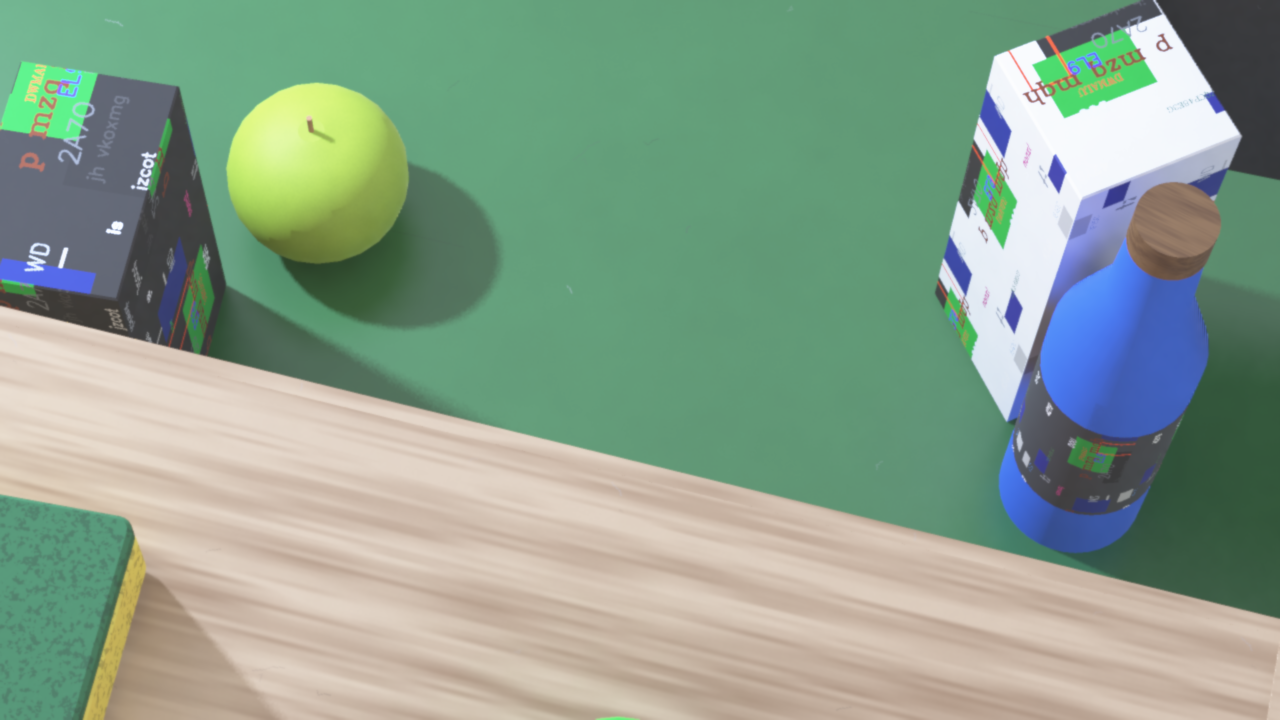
Looking through the camera, the bottle at <1113, 379> is about 102 cm away.
From the lens, the box at <1069, 177> is about 101 cm away.
The distance between the camera and the spot at pixel <569, 514> comes out to 62 cm.
Given the spot at pixel <739, 671> and the spot at pixel <247, 142>, the farther one from the lens is the spot at pixel <247, 142>.
The straight-line distance between the bottle at <1113, 379> and the box at <1069, 177> is 8 cm.
In the real scene, the spot at pixel <953, 504> and the spot at pixel <247, 142> are separated by 33 cm, point to point.
The distance separating the spot at pixel <739, 671> and the spot at pixel <449, 327> is roughly 61 cm.
